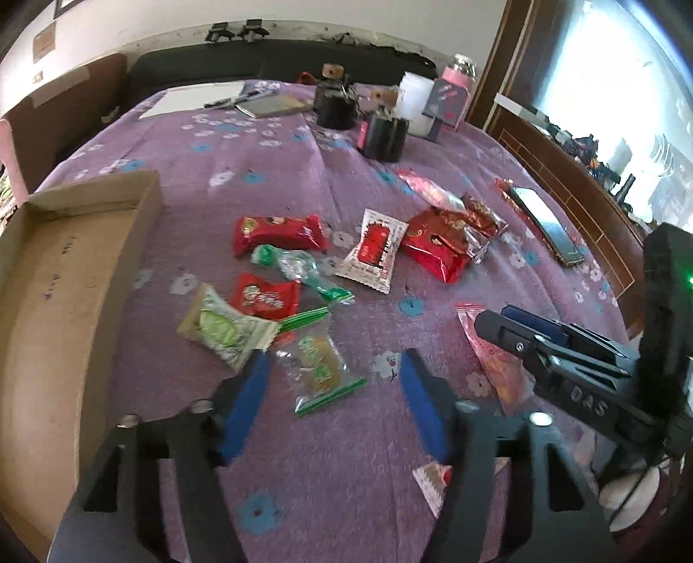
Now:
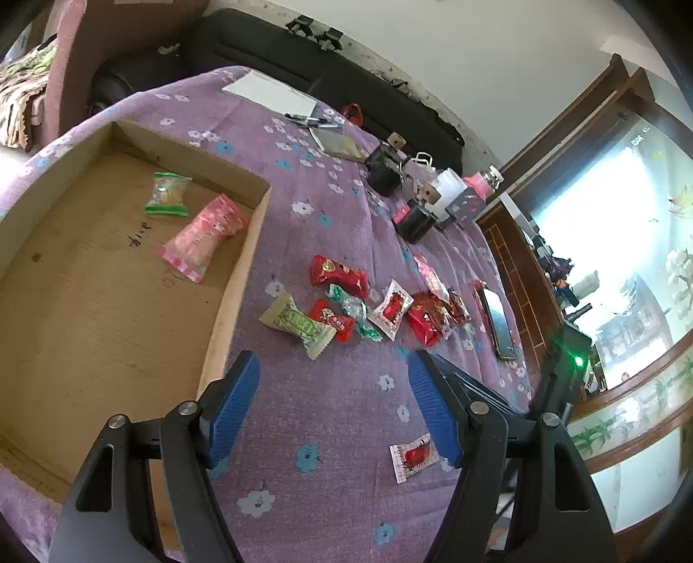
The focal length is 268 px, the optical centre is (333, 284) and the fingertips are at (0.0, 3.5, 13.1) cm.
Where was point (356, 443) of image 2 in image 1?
[346, 479]
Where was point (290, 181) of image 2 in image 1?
[208, 159]
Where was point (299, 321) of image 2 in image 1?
[211, 327]
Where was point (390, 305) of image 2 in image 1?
[367, 244]
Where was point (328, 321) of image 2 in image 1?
[255, 306]
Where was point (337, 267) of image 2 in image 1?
[262, 222]
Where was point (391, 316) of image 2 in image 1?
[372, 258]
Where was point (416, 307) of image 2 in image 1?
[416, 233]
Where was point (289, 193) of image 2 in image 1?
[206, 171]
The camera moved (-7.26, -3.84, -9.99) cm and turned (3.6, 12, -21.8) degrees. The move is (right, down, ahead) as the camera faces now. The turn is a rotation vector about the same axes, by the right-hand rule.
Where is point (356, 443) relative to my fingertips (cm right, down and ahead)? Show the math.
Same point in image 1: (346, 479)
Lens distortion: too large to triangulate
Depth ≈ 19.8 cm
Right of the camera ≈ 1.9 cm
Down from the camera ≈ 13.5 cm
From the fingertips = (right, down, depth) − fingertips = (1.9, 13.5, 19.8) − (0.0, 3.5, 13.1) = (1.9, 10.0, 6.7) cm
Between the fingers? no
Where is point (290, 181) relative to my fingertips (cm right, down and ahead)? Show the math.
Same point in image 1: (208, 159)
Lens distortion: too large to triangulate
Depth ≈ 32.7 cm
Right of the camera ≈ -5.6 cm
Down from the camera ≈ -13.4 cm
From the fingertips = (right, down, depth) − fingertips = (-5.6, -13.4, 32.7) − (0.0, 3.5, 13.1) = (-5.6, -16.9, 19.6) cm
Between the fingers? no
